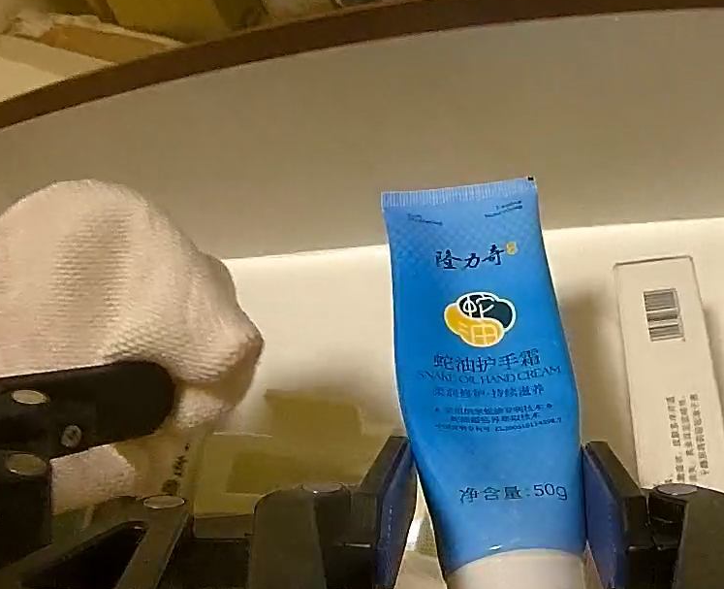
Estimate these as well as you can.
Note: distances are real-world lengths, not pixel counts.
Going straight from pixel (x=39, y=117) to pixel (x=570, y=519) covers 245 mm.
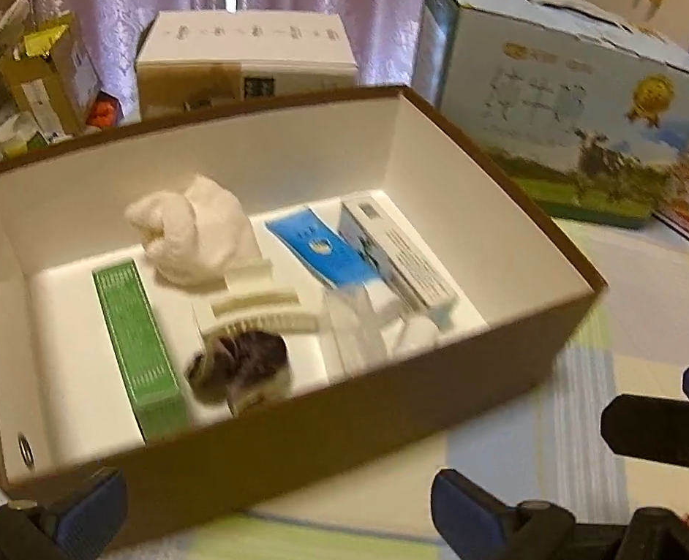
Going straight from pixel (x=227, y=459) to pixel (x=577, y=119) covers 415 mm.
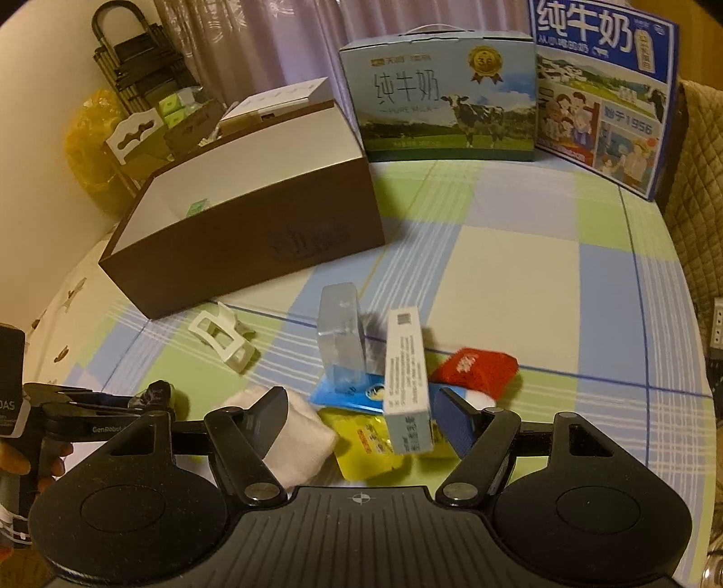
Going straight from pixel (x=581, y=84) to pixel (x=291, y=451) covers 559 mm.
